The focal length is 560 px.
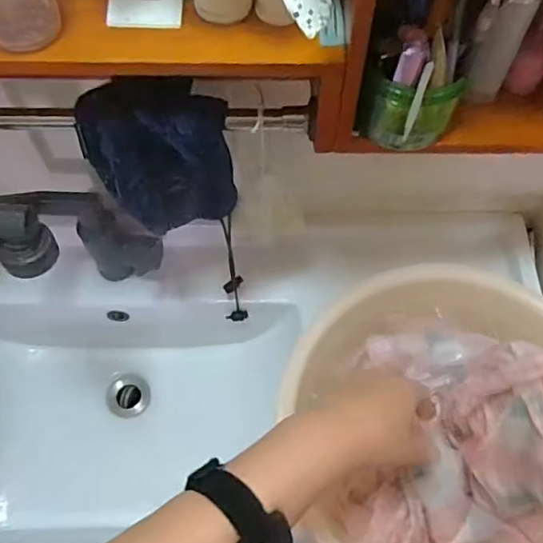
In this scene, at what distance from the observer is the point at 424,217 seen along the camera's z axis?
0.80 meters

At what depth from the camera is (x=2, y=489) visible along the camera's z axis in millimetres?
738

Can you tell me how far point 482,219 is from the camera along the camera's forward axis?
2.595 ft

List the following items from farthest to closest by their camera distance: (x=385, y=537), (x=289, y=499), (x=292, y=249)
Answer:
(x=292, y=249) > (x=385, y=537) > (x=289, y=499)

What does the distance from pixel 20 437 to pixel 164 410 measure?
193 millimetres

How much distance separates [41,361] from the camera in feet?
2.63

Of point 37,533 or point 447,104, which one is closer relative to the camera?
point 447,104

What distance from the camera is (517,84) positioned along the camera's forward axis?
504 millimetres

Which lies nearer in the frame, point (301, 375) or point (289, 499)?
point (289, 499)

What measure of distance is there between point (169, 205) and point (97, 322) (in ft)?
1.05

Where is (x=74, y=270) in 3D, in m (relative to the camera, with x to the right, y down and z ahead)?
(-0.253, -0.001, 0.736)

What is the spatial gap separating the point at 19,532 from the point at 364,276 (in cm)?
56.8

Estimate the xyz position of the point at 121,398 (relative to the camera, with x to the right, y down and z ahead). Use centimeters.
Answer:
(-21.7, 18.4, 82.2)

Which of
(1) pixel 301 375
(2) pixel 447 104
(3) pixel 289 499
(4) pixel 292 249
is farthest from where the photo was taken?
(4) pixel 292 249

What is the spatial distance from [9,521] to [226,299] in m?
0.40

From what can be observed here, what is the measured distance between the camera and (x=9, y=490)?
0.74m

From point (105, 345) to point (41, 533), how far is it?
10.12 inches

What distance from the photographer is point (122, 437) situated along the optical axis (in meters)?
0.84

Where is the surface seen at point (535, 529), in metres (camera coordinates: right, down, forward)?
(0.266, 0.260, 0.555)

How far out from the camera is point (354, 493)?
1.826 ft

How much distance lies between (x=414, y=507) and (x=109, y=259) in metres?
0.46

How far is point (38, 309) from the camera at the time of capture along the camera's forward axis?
750 mm

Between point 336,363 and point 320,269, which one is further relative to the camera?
point 320,269
